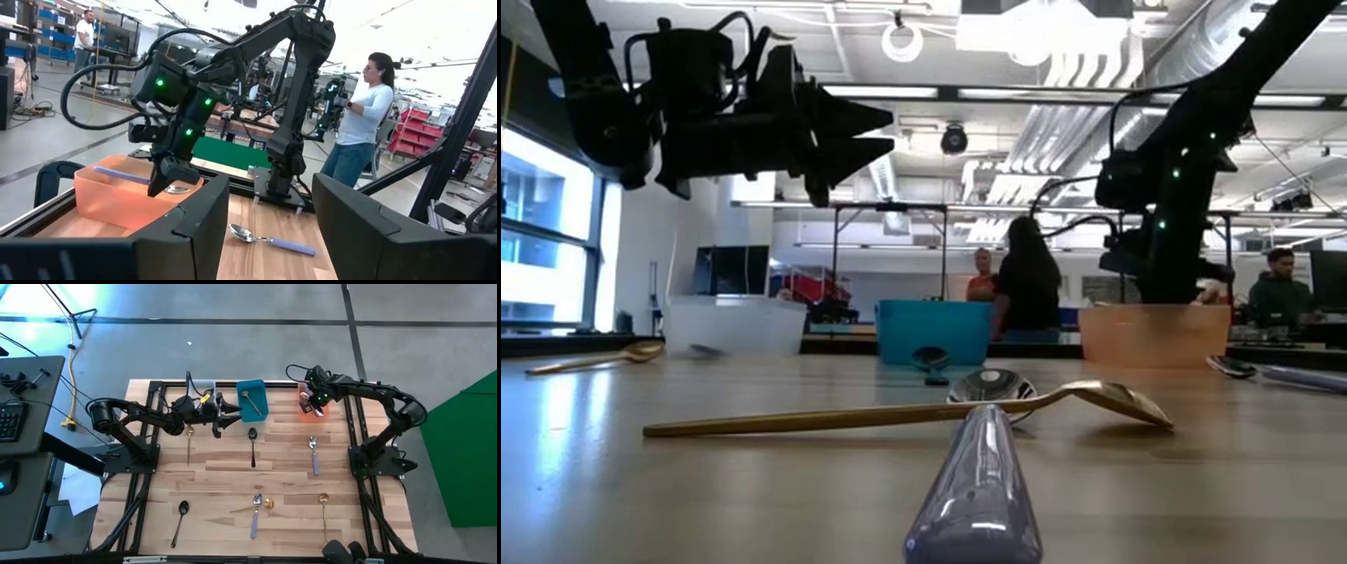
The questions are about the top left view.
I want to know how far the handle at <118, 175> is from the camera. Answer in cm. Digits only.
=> 47.1
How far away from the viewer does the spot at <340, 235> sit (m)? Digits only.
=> 0.081
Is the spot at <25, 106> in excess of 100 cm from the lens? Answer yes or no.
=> yes
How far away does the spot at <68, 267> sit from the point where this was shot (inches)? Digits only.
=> 1.4
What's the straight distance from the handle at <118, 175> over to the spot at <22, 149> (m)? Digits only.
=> 2.580
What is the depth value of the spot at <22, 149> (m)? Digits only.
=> 2.284
